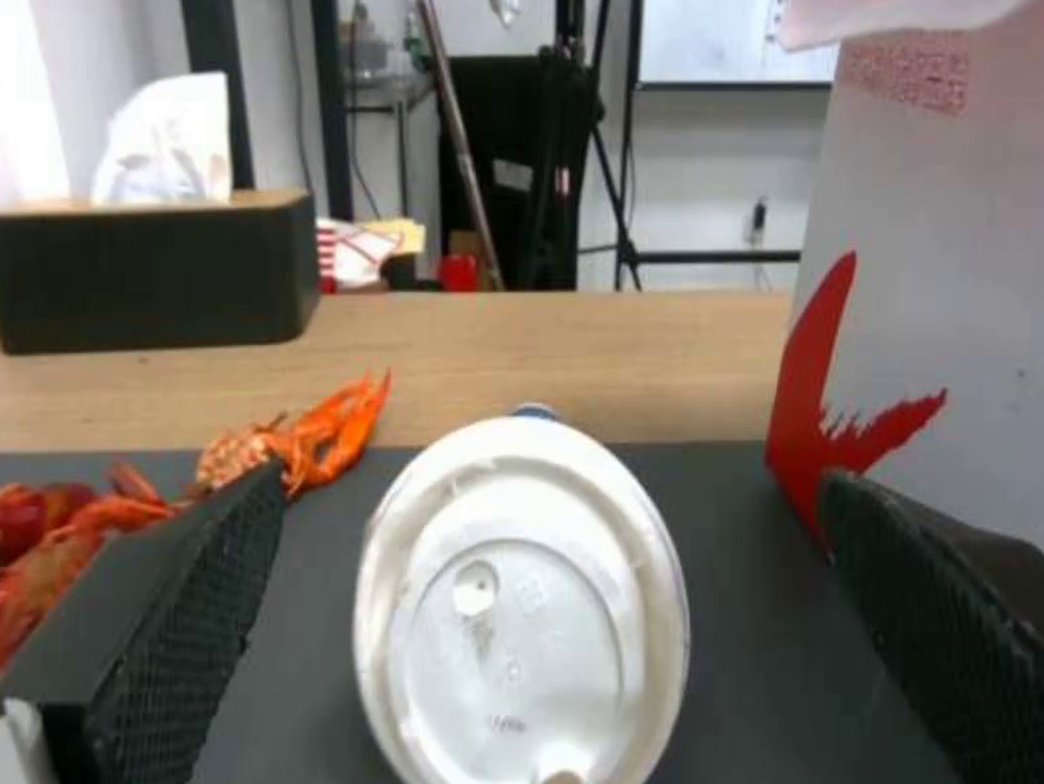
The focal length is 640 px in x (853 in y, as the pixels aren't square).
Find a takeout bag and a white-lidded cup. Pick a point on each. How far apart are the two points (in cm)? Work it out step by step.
Takeout bag: pixel (956, 353), depth ≈ 17.9 cm
White-lidded cup: pixel (523, 618), depth ≈ 16.1 cm
Offset in the image plane ≈ 13.3 cm
Depth offset = 17.9 − 16.1 = 1.8 cm
Straight-line distance = √(offset in the image plane² + depth offset²) = √(13.3² + 1.8²) = 13.4 cm
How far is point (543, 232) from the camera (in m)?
2.061
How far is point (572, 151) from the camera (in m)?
1.948
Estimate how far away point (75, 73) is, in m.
0.573
